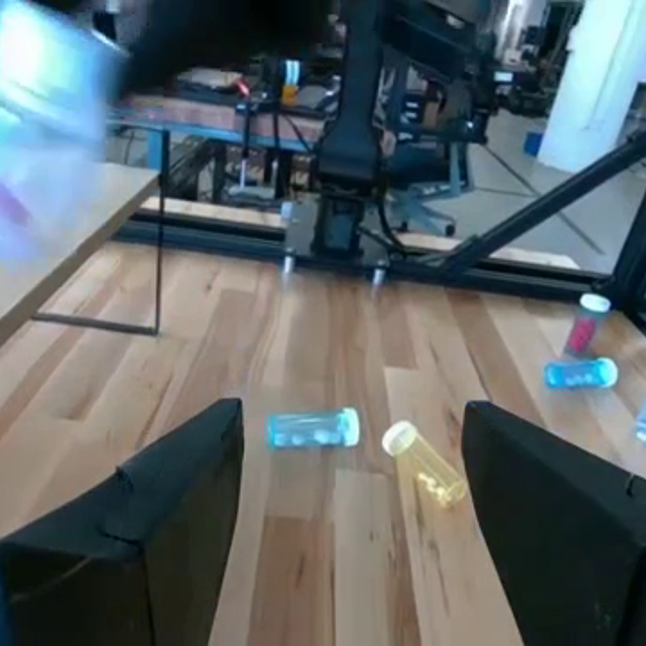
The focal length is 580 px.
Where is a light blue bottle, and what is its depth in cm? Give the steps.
Position in the image: (329, 427)
Edge pixels: (267, 429), (357, 426)
Size in pixels = √((357 − 267)² + (429 − 426)²) = 90 px
Actual size ≈ 6.4 cm
Distance = focal length × actual size / size in pixels = 580 × 6.4 / 90 = 41.2 cm
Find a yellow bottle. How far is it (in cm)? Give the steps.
Position in the image: (417, 456)
Edge pixels: (387, 430), (456, 501)
Size in pixels = √((456 − 387)² + (501 − 430)²) = 99 px
Actual size ≈ 6.5 cm
Distance = focal length × actual size / size in pixels = 580 × 6.5 / 99 = 38.1 cm
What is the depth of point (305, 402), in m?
0.46
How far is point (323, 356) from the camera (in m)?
0.53
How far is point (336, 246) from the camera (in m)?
0.69
